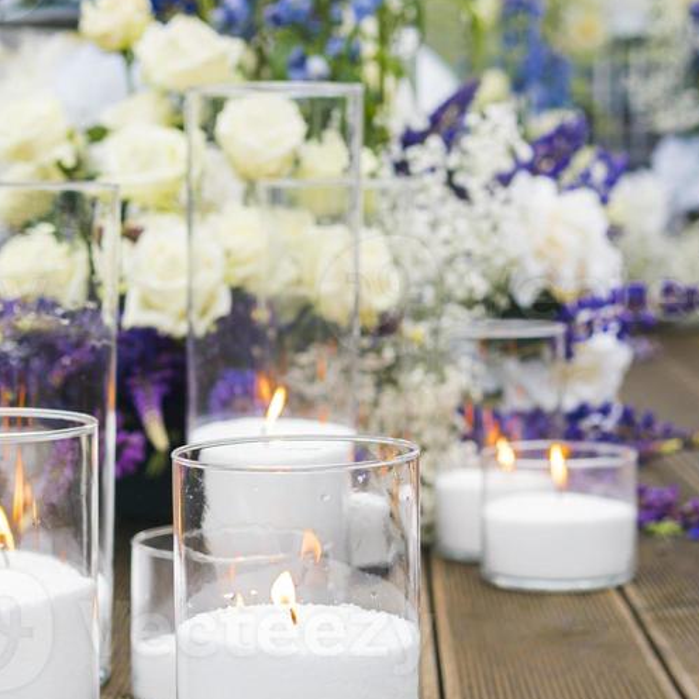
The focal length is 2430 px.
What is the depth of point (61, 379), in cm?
120.7
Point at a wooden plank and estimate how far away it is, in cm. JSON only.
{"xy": [548, 665], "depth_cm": 123.8}
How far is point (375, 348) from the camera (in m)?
1.514
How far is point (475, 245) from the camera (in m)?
1.623
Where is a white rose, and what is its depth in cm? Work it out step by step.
Position in the image: (560, 243)
Edge pixels: (529, 174), (582, 292)
Size in the image = √((582 - 529)² + (292 - 174)²) = 129 px
Actual size ≈ 8.6 cm
Distance from the camera = focal length × actual size / size in the image = 2430 × 8.6 / 129 = 162.0 cm
